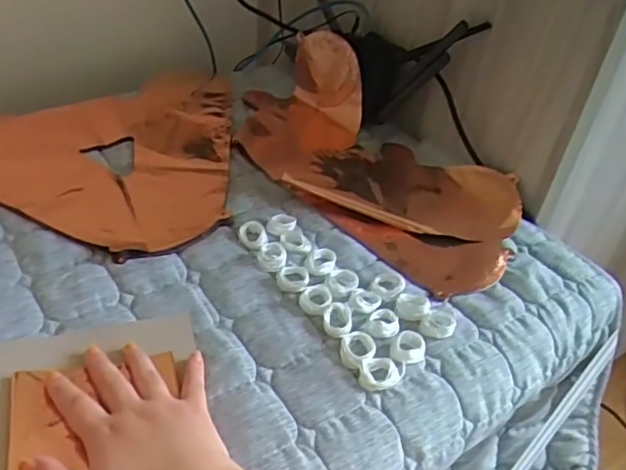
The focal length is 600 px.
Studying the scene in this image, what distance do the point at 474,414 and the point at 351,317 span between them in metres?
0.13

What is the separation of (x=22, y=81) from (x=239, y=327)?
0.57m

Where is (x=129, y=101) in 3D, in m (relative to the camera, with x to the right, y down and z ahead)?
(-0.234, -0.169, 0.771)

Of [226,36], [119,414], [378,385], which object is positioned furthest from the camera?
[226,36]

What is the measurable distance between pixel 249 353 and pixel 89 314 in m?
0.14

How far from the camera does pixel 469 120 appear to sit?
0.70 meters

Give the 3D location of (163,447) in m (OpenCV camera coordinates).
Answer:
(-0.097, 0.138, 0.391)

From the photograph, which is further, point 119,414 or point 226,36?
point 226,36

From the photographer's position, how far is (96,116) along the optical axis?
2.434 ft

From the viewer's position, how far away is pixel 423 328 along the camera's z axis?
0.53 meters

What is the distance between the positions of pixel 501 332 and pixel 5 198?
20.25 inches

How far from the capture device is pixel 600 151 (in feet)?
2.20

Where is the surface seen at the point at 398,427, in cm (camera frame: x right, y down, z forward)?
(6.7, 15.0, 46.6)

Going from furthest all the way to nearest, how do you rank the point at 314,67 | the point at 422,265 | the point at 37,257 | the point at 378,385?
the point at 314,67 > the point at 422,265 > the point at 37,257 > the point at 378,385

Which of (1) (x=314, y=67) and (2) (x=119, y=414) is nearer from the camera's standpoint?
(2) (x=119, y=414)

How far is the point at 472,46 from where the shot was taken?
0.67 metres

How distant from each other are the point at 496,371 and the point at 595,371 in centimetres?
18.7

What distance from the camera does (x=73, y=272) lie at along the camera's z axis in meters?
0.55

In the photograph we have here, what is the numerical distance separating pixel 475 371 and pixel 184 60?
63.0 cm

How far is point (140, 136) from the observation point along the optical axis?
72.4 cm

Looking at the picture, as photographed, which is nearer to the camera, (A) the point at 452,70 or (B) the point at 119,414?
(B) the point at 119,414

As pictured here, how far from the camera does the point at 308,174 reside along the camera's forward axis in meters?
0.80

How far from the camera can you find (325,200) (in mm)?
662
